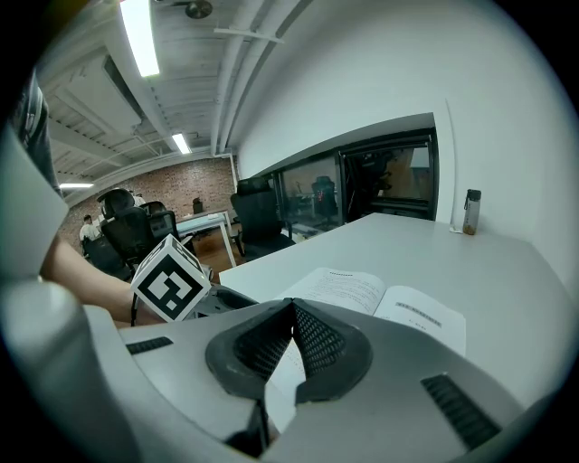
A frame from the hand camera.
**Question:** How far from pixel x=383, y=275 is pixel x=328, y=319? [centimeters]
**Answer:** 31.5 cm

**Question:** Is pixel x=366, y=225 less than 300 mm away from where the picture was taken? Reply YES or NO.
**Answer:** NO

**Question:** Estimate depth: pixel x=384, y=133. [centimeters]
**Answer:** 79.8 cm

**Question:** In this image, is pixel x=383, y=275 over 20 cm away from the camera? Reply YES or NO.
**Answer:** YES

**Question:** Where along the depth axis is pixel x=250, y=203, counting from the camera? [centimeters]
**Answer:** 144.0 cm

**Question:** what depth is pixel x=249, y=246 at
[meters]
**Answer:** 1.375 m

